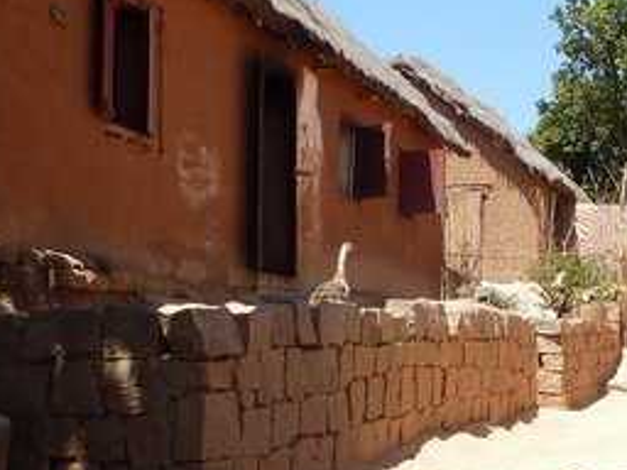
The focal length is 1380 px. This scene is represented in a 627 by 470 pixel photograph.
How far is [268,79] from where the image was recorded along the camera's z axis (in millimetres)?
11802

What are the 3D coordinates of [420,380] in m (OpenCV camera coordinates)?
(0.69, 0.95, 9.05)

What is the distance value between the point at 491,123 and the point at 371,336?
12995mm

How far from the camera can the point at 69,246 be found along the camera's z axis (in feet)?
27.9

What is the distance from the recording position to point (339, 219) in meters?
13.3

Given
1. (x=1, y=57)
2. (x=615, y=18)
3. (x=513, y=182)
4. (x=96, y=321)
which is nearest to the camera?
(x=96, y=321)

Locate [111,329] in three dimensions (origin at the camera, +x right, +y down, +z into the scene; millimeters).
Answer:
(-899, 418, 6133)

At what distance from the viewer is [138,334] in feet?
20.0

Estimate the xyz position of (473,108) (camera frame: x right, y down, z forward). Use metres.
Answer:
(2.42, -1.91, 20.79)

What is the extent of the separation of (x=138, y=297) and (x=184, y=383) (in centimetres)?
300

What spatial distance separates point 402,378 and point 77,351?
3030 millimetres

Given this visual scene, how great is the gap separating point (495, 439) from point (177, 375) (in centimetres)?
455

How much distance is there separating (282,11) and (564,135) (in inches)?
668

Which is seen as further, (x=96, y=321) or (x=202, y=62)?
(x=202, y=62)

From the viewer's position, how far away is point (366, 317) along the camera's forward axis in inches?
318

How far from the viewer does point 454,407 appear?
32.1 feet

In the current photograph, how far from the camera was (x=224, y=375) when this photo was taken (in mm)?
6215

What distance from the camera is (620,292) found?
15545mm

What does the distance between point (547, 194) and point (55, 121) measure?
46.9ft

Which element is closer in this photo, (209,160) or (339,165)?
(209,160)

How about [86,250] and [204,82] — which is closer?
[86,250]

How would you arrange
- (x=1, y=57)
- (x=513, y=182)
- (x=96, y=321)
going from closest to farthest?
(x=96, y=321) < (x=1, y=57) < (x=513, y=182)

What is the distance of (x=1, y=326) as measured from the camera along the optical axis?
251 inches
